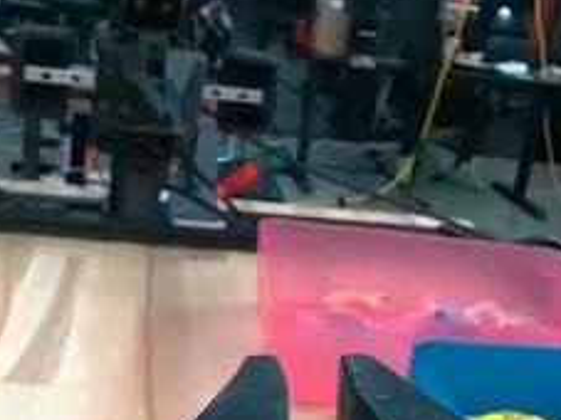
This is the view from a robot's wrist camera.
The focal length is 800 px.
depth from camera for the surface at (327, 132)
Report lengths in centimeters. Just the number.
446.6
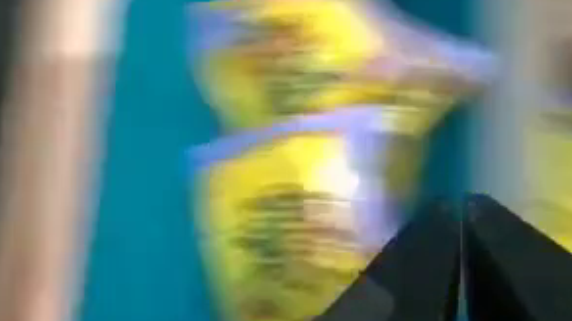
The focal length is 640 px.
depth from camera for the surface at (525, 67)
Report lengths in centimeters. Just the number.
23.3
